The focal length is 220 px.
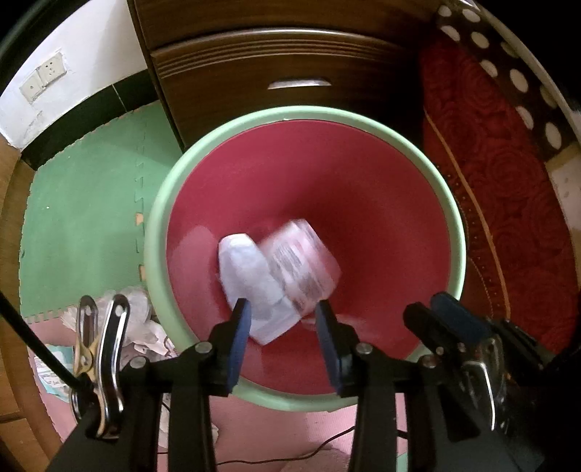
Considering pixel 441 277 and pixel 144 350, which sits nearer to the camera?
pixel 441 277

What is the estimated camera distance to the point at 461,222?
5.84 inches

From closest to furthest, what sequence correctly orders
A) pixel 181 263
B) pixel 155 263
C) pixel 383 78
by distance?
pixel 155 263
pixel 181 263
pixel 383 78

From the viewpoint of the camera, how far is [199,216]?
184mm

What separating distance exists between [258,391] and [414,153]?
8.88 inches

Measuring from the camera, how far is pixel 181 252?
15.5 cm

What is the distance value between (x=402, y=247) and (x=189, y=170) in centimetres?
21.6

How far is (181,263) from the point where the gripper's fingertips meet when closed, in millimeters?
81

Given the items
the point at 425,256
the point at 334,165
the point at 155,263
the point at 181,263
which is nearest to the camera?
the point at 155,263

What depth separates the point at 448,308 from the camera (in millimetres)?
112

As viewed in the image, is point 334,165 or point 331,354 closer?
point 331,354

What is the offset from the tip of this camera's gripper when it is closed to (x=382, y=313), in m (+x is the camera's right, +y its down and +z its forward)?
(0.107, 0.034, 0.080)

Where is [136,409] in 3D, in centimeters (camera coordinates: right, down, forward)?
(-5.1, 5.6, 4.9)

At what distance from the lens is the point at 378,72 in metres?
0.25

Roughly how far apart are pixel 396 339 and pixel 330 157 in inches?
7.56

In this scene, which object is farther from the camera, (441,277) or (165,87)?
(165,87)

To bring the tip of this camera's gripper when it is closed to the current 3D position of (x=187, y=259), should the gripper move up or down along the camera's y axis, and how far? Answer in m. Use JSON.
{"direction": "up", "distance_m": 0.026}

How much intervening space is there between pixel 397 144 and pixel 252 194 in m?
0.16

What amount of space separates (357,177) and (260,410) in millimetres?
403

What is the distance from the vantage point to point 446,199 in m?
0.15

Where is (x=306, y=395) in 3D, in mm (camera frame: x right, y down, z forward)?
(16, 95, 121)

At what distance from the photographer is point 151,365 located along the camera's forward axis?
0.07m

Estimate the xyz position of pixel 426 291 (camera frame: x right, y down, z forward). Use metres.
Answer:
(0.134, 0.039, 0.171)

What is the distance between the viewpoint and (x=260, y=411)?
32.3cm

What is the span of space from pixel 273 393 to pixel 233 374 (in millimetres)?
55

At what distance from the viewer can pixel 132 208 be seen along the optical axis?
1.303 feet

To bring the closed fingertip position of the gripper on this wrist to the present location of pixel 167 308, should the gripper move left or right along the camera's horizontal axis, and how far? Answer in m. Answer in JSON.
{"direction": "left", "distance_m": 0.065}
